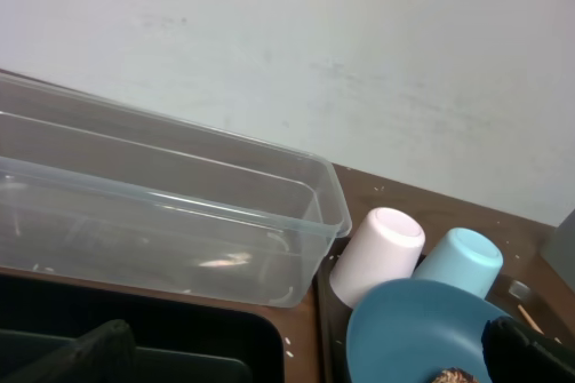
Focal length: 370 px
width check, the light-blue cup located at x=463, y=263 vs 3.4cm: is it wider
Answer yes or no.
Yes.
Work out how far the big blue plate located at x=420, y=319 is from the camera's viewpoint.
~34.2cm.
